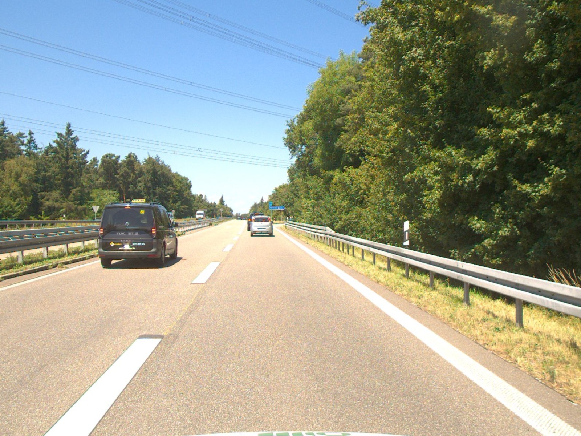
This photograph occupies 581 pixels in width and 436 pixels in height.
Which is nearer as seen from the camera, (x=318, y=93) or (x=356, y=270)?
(x=356, y=270)

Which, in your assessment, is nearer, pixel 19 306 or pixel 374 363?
pixel 374 363

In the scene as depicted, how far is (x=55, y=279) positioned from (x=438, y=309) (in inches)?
370

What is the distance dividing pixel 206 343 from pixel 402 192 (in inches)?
493

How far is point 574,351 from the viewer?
21.9ft

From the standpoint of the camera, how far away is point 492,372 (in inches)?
236

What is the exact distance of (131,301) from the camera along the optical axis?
35.1 ft

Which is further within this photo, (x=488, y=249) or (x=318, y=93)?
(x=318, y=93)

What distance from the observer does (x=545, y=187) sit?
34.7 feet

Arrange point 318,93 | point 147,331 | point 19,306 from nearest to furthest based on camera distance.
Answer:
point 147,331 → point 19,306 → point 318,93

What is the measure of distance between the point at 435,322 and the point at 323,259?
44.9 ft

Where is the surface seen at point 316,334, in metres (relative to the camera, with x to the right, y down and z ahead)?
(0.34, 1.49, 7.88)

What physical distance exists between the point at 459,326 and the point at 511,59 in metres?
5.10

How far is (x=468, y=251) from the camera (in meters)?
12.7

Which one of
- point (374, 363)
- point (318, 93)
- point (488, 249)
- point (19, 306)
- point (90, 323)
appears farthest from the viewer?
point (318, 93)

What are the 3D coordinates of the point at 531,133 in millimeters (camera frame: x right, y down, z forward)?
(4301, -1440, 10607)

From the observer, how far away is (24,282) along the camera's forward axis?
13765 millimetres

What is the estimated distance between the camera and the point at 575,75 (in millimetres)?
9874

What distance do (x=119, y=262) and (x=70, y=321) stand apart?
6.37 m

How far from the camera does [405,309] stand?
10.1 meters

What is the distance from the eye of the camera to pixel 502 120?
35.3ft

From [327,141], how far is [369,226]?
65.5 ft

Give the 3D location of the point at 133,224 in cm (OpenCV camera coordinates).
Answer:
(-408, 16, 1506)
